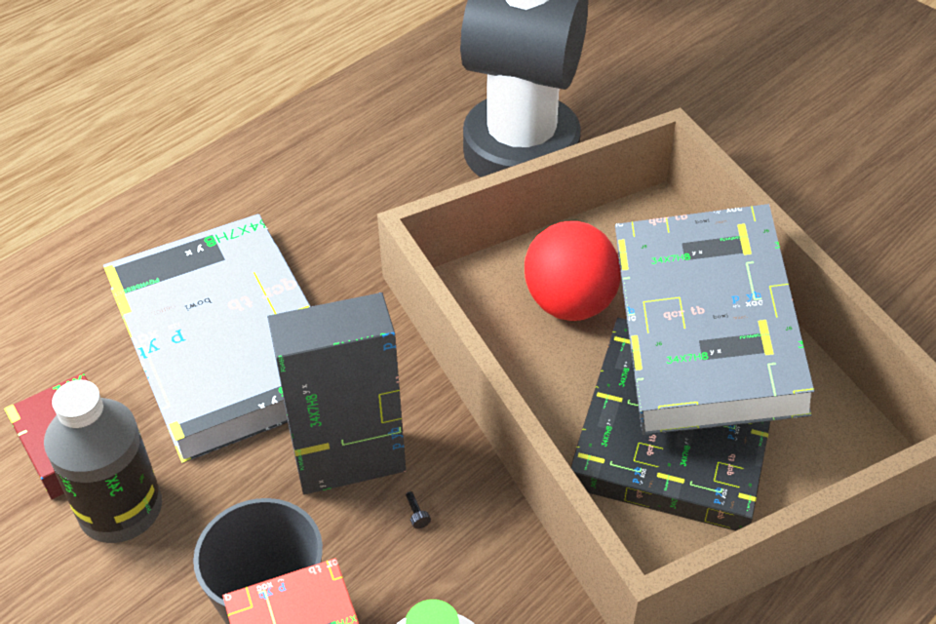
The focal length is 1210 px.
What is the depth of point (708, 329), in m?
0.89
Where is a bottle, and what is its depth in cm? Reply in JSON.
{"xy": [101, 464], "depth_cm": 81.3}
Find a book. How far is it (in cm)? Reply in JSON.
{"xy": [210, 331], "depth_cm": 97.7}
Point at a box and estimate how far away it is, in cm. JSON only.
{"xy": [340, 391], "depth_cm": 82.8}
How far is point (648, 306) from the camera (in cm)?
91.2
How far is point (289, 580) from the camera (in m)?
0.71
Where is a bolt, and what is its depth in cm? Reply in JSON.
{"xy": [418, 515], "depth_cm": 87.7}
